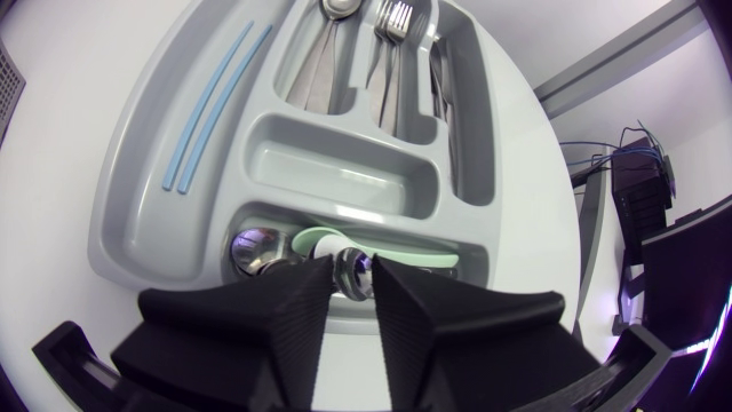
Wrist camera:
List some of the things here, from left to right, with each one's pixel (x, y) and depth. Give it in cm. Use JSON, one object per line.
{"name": "blue chopstick", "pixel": [170, 173], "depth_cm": 14.5}
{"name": "blue chopstick", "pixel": [183, 187], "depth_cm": 14.7}
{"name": "metal spoon", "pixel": [254, 251], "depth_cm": 13.7}
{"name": "gray cutlery tray", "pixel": [268, 161], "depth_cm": 16.6}
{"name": "light green spoon", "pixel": [304, 240], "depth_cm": 15.1}
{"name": "metal spoon", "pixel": [311, 89], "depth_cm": 20.2}
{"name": "metal fork", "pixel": [376, 84], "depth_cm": 22.8}
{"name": "metal fork", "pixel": [398, 23], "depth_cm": 25.5}

